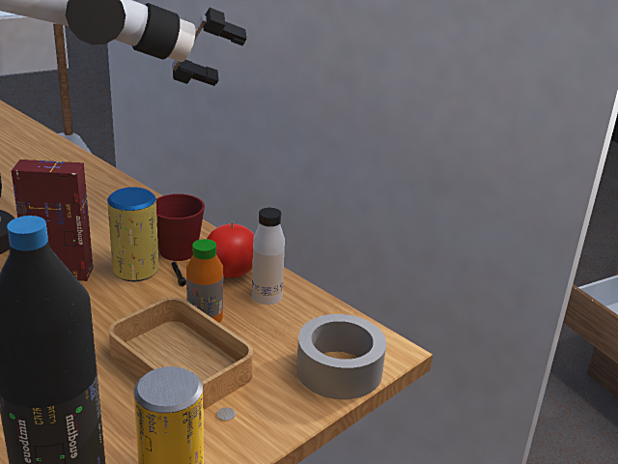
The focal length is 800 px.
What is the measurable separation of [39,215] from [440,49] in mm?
680

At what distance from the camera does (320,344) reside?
3.322 ft

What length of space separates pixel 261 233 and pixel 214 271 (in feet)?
0.279

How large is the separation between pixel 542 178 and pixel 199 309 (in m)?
0.581

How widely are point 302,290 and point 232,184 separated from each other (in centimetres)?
72.6

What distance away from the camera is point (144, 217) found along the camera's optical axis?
109.6 centimetres

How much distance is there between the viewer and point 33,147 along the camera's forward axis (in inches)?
59.95

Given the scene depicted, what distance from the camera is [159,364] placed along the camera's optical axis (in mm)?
982

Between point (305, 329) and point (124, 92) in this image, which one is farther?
point (124, 92)

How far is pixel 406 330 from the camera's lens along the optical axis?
157.4cm

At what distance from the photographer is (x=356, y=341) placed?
101.3cm

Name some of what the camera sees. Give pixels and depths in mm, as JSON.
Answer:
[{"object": "box", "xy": [58, 207], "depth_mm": 1079}, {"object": "bottle", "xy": [206, 279], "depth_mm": 1022}]

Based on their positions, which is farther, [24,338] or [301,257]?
[301,257]

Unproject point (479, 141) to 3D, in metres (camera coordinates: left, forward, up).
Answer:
(-0.279, 1.309, 0.148)

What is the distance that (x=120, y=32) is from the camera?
3.591 feet

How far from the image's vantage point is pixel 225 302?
111.2 centimetres

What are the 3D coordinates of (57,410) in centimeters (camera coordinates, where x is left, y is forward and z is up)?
(21.9, 69.5, -15.5)

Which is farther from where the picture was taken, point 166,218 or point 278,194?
point 278,194
